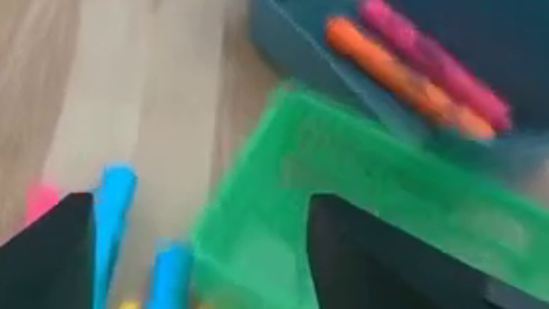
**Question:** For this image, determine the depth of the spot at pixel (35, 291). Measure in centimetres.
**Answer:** 6.8 cm

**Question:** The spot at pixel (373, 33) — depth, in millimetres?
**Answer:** 457 mm

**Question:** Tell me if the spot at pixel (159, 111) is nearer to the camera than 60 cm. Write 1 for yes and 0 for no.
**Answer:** 1

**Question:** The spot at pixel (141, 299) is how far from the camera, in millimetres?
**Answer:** 292 mm

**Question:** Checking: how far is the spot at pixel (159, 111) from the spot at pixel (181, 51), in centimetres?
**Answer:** 5.5 cm

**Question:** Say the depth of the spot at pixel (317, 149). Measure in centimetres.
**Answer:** 33.6 cm

